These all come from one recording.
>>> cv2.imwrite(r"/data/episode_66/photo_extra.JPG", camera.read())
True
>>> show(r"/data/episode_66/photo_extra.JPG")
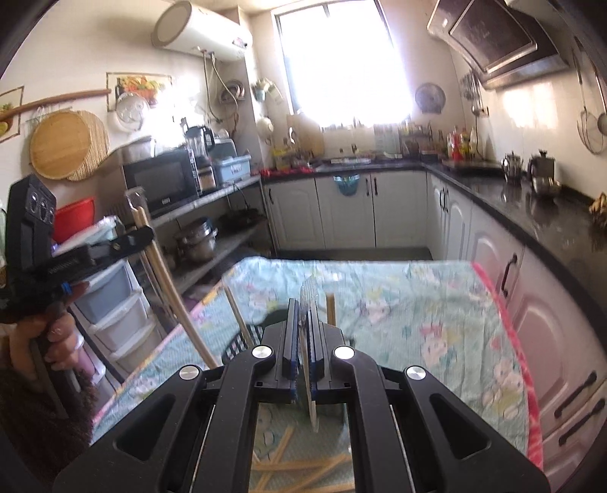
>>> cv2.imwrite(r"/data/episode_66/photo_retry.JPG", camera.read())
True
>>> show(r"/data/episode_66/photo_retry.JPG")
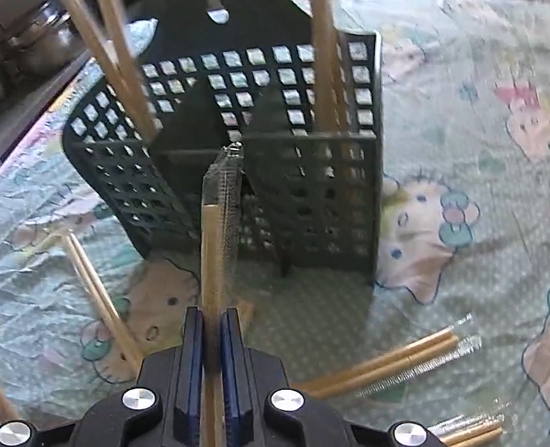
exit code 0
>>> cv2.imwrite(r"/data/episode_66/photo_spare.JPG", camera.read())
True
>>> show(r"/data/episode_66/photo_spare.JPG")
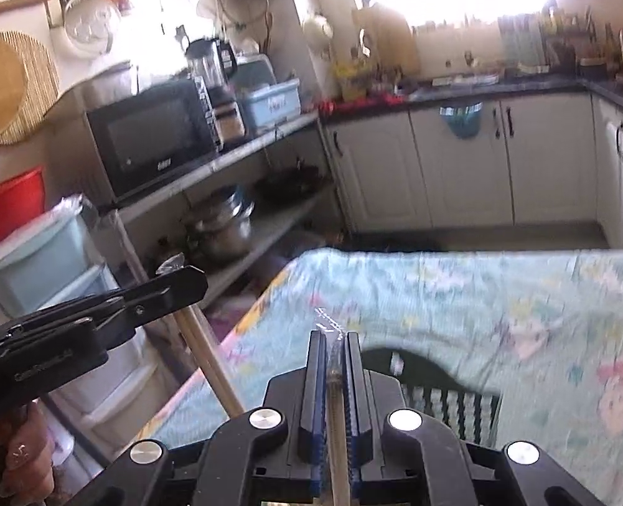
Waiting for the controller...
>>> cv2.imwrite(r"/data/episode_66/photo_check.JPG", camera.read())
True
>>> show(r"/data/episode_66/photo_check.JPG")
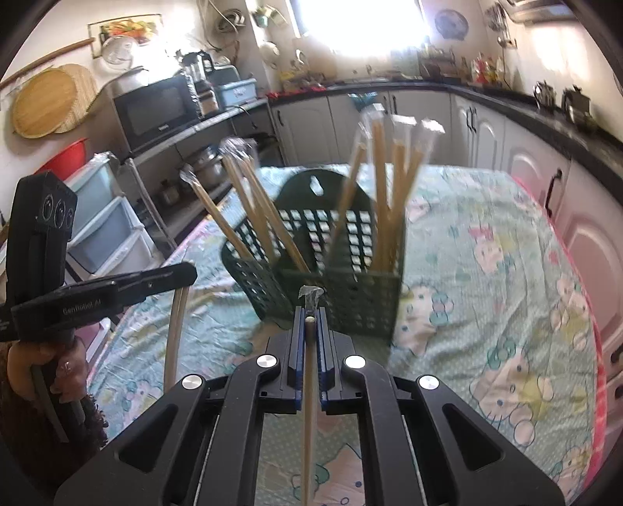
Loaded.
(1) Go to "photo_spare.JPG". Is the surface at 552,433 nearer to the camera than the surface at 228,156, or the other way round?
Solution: surface at 552,433
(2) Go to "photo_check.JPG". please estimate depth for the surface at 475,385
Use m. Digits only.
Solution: 0.170
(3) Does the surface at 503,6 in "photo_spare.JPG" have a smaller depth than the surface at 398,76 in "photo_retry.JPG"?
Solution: no
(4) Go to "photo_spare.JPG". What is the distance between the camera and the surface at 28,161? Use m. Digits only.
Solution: 0.964
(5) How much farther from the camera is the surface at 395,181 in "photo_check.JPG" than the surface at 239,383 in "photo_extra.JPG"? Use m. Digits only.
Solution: 0.118
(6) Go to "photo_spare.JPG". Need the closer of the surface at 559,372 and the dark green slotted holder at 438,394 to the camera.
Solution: dark green slotted holder at 438,394
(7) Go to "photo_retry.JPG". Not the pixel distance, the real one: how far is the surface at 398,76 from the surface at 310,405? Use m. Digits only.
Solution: 0.357
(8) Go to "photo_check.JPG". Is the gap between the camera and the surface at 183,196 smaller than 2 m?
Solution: yes
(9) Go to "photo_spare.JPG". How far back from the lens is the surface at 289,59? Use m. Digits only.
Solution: 1.914
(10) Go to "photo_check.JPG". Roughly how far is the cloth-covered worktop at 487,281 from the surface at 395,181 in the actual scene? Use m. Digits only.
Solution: 0.205
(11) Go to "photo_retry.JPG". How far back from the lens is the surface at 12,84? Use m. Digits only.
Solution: 1.028
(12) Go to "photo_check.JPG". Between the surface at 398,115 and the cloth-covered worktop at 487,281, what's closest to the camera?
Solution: cloth-covered worktop at 487,281
